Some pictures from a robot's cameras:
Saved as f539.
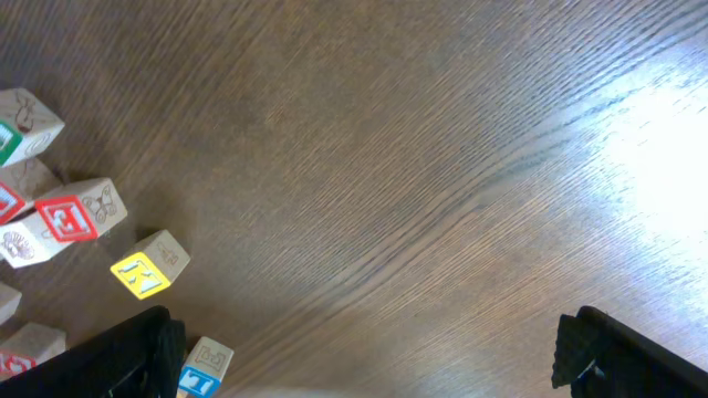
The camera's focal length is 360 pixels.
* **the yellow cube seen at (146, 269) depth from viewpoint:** 9in
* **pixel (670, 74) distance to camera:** 8in
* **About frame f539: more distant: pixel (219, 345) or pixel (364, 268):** Pixel (219, 345)
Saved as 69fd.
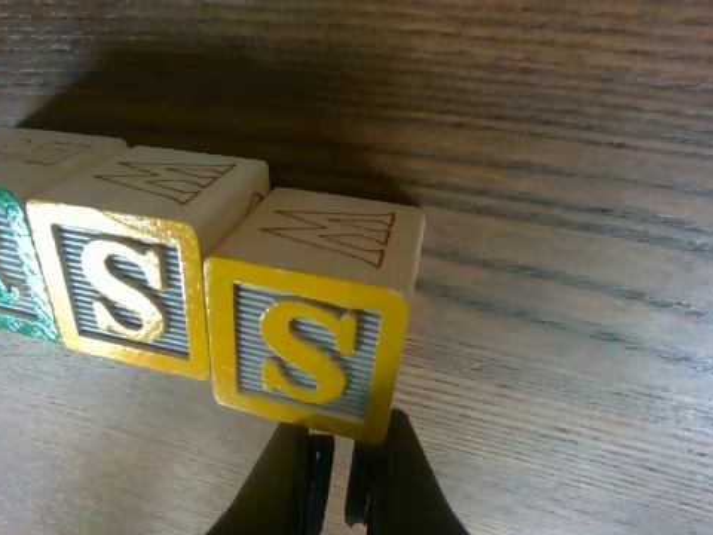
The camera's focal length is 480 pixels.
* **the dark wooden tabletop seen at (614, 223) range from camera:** 3in
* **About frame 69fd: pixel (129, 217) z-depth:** 3in
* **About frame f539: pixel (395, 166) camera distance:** 9in
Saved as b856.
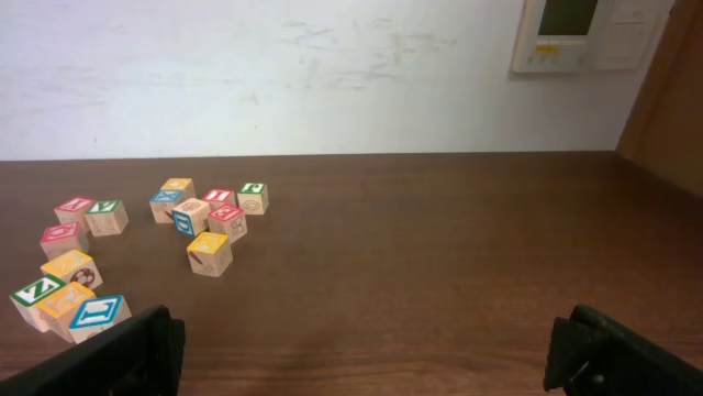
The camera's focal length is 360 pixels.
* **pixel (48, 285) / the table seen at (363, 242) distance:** 12in
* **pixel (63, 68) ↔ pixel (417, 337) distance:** 24in
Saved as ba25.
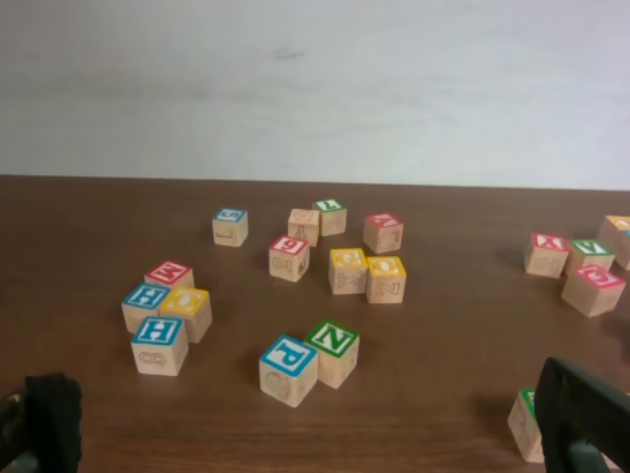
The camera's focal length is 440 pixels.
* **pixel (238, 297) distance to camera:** 16in
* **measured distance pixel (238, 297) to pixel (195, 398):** 4in
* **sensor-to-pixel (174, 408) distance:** 11in
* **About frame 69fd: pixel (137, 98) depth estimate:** 4in
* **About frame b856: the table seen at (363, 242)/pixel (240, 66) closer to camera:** The table seen at (363, 242)
